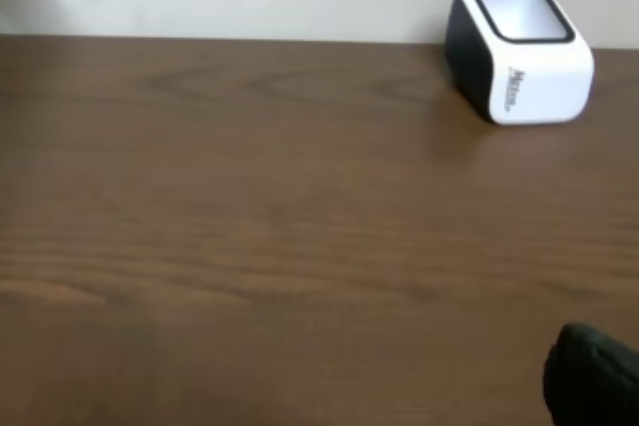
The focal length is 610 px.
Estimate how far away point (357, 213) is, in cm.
39.2
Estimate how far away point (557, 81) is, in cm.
47.4
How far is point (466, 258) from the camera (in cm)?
36.0
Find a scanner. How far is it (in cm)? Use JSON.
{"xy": [522, 55], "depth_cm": 46.7}
